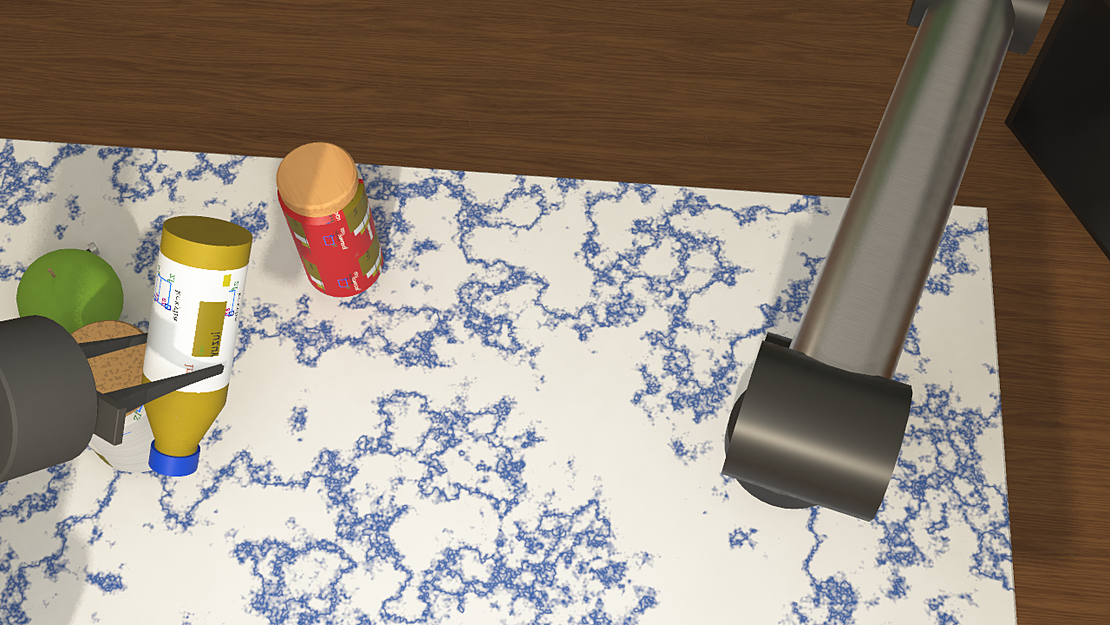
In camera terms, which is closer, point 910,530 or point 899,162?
point 899,162

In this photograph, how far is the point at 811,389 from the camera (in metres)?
0.665

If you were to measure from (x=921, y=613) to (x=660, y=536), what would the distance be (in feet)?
0.643

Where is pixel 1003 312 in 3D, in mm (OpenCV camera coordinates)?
(612, -1, 1755)

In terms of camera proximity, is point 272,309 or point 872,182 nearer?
point 872,182

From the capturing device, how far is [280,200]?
0.962m

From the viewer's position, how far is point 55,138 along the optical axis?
1.910 metres

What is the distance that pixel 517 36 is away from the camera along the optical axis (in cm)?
198.6

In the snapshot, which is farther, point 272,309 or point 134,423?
point 272,309

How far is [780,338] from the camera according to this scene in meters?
0.904

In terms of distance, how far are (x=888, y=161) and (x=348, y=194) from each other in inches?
15.49

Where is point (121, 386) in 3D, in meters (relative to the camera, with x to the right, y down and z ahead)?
(-0.305, 0.052, 0.906)

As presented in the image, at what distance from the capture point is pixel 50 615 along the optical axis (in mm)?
942

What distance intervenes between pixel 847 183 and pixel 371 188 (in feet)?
3.109

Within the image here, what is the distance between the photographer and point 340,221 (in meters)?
0.958

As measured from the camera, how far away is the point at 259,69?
196.5cm

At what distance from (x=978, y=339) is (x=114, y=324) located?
2.190 feet
